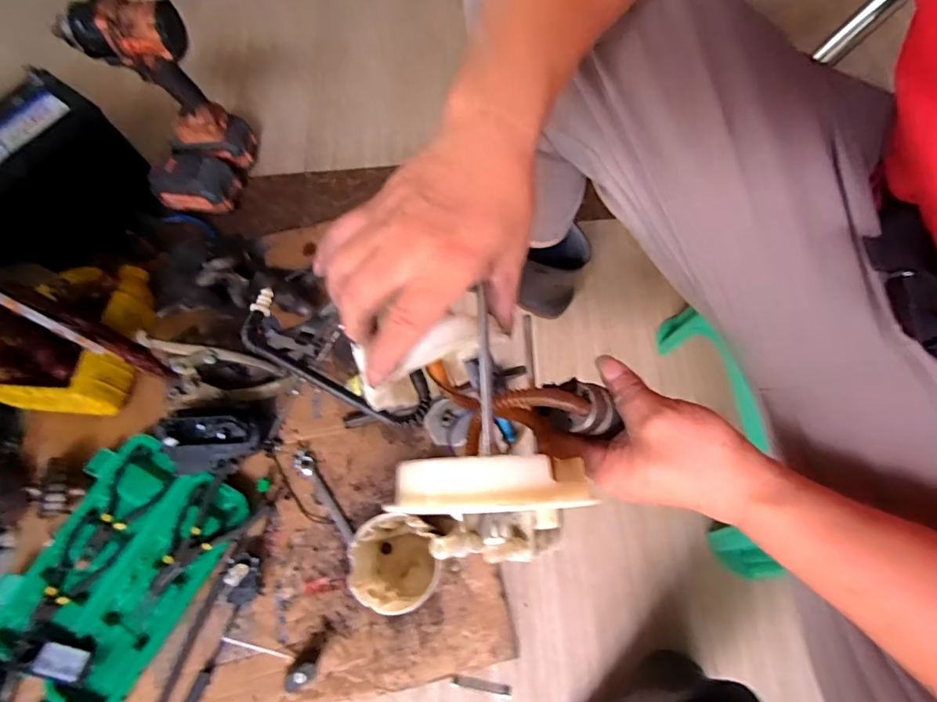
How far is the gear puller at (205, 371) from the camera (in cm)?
69.1
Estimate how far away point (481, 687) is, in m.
0.593
